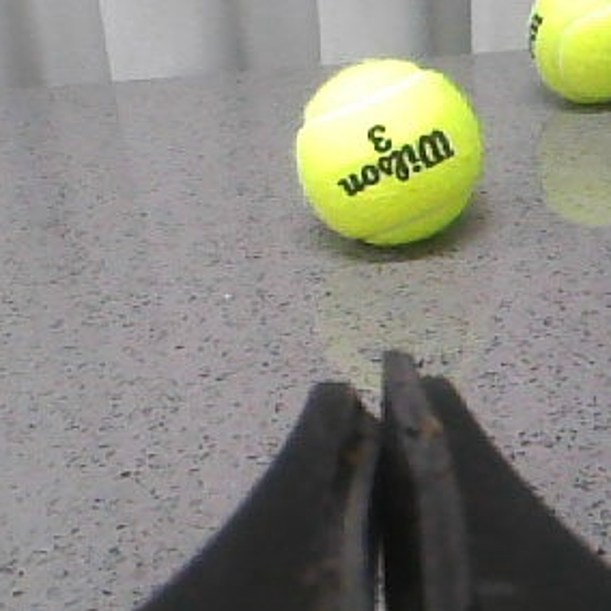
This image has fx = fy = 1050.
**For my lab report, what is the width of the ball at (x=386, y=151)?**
6.9 centimetres

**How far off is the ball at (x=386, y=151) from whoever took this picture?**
37.2 centimetres

